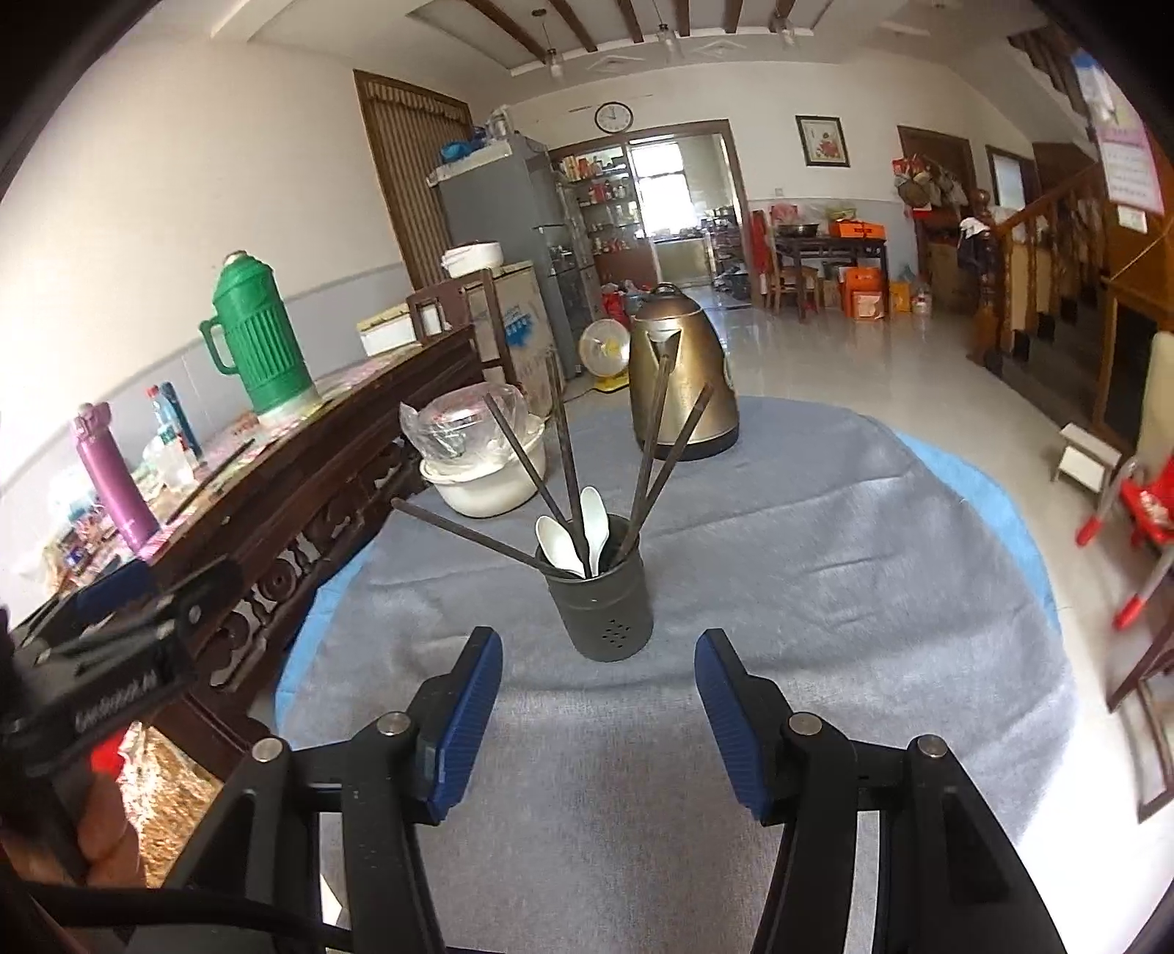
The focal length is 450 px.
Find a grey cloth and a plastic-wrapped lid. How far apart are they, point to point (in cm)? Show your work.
Grey cloth: pixel (853, 584), depth ~ 36.4 cm
Plastic-wrapped lid: pixel (454, 432), depth ~ 53.0 cm
Offset in the image plane ~ 44.3 cm
Depth offset = 53.0 - 36.4 = 16.6 cm
Straight-line distance = sqrt(offset in the image plane**2 + depth offset**2) = sqrt(44.3**2 + 16.6**2) = 47.3 cm
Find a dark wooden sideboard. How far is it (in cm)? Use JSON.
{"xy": [295, 514], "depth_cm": 51.7}
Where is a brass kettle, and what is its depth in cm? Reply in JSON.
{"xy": [670, 323], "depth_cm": 52.6}
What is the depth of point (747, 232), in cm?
351.9
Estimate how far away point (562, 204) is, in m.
2.945
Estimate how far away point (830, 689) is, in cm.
29.0
